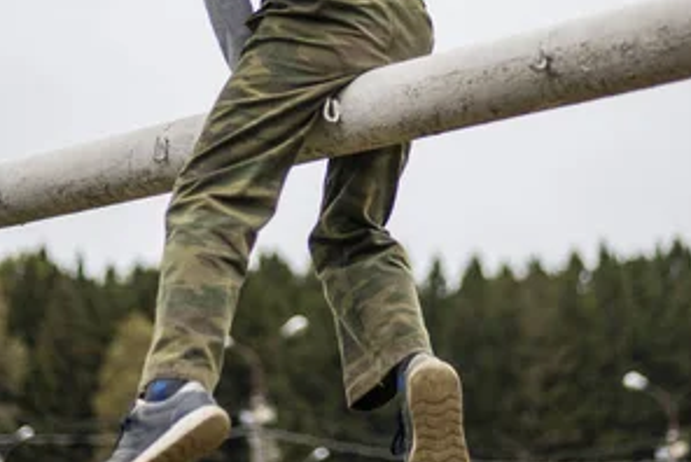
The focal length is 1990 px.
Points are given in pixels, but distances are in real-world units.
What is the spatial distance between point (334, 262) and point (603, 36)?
95cm

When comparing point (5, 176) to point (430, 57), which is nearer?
point (430, 57)

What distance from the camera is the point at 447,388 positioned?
3.38 meters

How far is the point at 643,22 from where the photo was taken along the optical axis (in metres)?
2.88

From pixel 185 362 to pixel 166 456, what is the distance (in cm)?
21

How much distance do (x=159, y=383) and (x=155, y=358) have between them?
2.5 inches

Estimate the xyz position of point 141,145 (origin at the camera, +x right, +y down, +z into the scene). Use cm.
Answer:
(-38, -16, 370)

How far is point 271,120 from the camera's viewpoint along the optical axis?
333 centimetres

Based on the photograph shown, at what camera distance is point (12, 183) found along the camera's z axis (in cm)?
400

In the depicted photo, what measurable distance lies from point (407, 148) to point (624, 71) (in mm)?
845

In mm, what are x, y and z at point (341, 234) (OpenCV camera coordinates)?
(-6, 6, 3707)

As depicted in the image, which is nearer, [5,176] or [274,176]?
[274,176]

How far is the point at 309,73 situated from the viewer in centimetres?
336

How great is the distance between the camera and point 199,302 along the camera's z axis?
3228 millimetres

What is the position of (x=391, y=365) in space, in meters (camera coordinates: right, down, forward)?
(0.08, 0.24, 3.58)

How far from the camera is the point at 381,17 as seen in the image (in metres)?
3.51

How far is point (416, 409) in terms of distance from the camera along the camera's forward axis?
3351mm

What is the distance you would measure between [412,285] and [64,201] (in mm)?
734

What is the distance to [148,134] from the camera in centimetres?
371

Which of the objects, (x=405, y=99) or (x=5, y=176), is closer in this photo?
(x=405, y=99)

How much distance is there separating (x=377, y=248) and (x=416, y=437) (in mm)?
498
